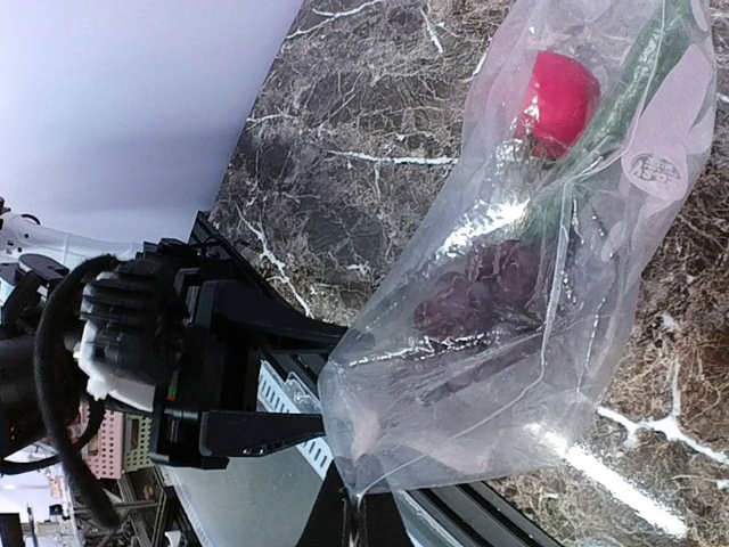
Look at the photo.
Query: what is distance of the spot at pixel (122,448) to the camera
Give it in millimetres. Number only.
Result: 627
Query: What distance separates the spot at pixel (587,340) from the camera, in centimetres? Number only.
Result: 19.3
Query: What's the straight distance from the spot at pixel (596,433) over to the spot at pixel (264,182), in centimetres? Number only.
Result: 49.3
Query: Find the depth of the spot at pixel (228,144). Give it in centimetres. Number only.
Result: 65.8
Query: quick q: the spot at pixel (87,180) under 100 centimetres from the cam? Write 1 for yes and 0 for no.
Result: 1
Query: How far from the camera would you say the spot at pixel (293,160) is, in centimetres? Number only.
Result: 49.3
